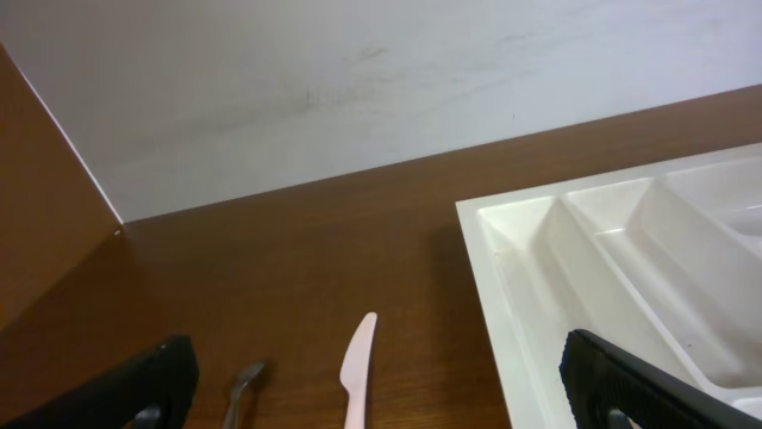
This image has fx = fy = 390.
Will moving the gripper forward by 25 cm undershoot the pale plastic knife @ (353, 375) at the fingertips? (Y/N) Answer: N
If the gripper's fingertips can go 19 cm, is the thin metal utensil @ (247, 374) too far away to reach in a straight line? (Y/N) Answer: Y
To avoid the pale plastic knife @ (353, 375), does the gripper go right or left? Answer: right
